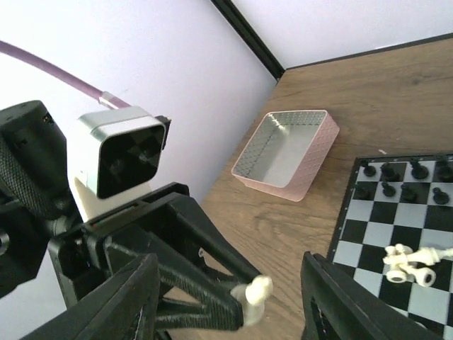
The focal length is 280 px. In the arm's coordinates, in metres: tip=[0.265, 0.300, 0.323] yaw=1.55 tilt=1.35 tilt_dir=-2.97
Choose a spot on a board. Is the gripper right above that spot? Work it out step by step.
Board: at (376, 222)
Going straight down, the gripper lands: below the picture
Error right in the picture ≈ 0.012 m
Error up in the picture ≈ 0.178 m
Picture right, in the arm's axes = (cos(yaw), sin(yaw)) = (cos(1.55), sin(1.55)) = (0.021, 1.000)
Picture up, in the arm's axes = (-sin(yaw), cos(yaw)) = (-1.000, 0.021)
Move = error right · picture right + error up · picture up = 0.012 · (0.021, 1.000) + 0.178 · (-1.000, 0.021) = (-0.178, 0.016) m
Target = tip + move = (0.265, 0.300) + (-0.178, 0.016) = (0.087, 0.316) m
Distance to move = √((-0.178)² + 0.016²) = 0.179 m
Lined up (within 0.02 m)? 0.179 ≥ 0.02, so no
